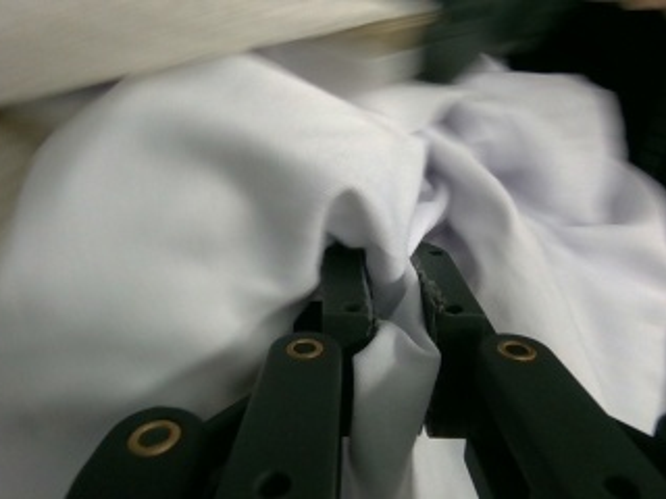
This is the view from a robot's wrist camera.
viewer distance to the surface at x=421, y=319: 8.5 cm.
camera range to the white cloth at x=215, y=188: 8.4 cm.
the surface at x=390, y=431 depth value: 7.2 cm.
